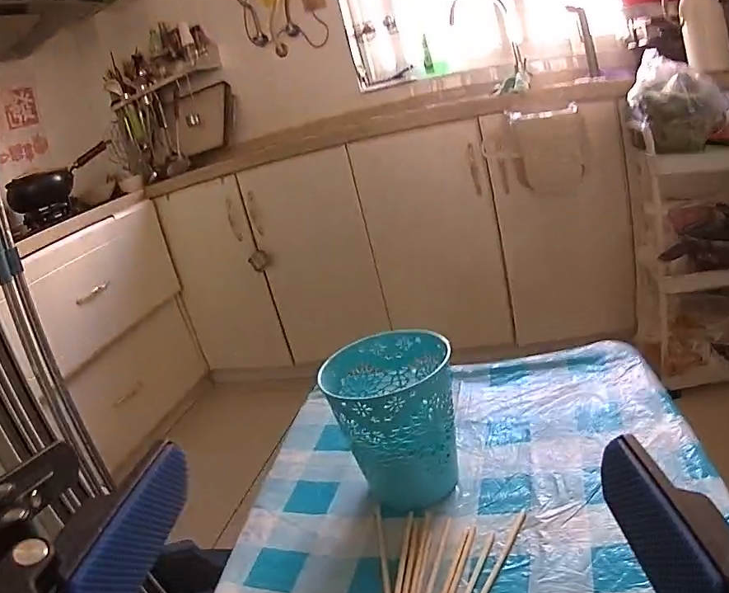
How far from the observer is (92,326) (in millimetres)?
1293

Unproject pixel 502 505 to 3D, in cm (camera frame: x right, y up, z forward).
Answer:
(13.9, -21.3, 47.3)

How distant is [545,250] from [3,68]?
2.098 m

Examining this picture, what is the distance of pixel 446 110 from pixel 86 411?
50.61 inches

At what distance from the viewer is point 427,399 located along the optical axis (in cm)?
45.5

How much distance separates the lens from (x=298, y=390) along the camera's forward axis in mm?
1668

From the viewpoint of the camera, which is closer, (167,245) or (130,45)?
(167,245)

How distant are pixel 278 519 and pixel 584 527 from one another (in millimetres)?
329

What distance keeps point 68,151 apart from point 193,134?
0.595 metres

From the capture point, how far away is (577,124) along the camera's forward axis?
3.437ft

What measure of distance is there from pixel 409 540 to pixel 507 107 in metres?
1.074

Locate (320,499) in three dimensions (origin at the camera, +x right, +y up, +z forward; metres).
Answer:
(-0.052, -0.233, 0.551)

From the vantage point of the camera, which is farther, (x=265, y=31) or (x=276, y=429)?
(x=265, y=31)

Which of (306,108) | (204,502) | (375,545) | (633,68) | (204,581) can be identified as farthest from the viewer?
(306,108)

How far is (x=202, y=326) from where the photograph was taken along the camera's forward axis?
68.87 inches

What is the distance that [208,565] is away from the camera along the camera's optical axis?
765 mm

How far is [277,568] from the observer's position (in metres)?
0.458

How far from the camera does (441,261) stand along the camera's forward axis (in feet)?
4.648

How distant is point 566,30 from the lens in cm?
155.7

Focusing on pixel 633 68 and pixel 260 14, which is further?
pixel 260 14

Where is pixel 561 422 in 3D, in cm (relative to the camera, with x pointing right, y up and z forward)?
(23.6, -15.2, 56.4)

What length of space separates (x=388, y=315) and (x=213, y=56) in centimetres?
129.2

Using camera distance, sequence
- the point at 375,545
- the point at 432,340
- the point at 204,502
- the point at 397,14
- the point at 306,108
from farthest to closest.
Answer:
the point at 306,108 → the point at 397,14 → the point at 204,502 → the point at 432,340 → the point at 375,545
